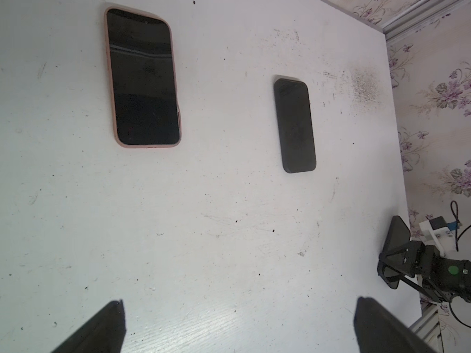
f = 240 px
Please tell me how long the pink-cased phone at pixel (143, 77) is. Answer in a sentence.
It's 14.9 cm long.
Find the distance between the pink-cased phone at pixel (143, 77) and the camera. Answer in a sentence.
Its depth is about 27.8 cm.
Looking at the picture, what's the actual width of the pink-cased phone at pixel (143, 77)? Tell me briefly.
Roughly 7.2 cm.
